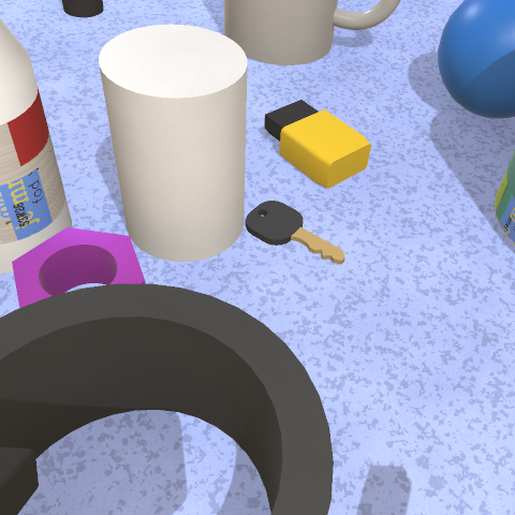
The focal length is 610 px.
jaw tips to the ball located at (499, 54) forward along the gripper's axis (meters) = 0.222
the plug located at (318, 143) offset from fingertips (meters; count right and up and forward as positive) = -0.007, 0.037, 0.194
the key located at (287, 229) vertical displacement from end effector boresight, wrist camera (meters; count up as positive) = 0.004
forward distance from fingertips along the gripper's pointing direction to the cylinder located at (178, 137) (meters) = 0.115
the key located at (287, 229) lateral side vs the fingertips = left
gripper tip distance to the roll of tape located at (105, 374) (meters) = 0.101
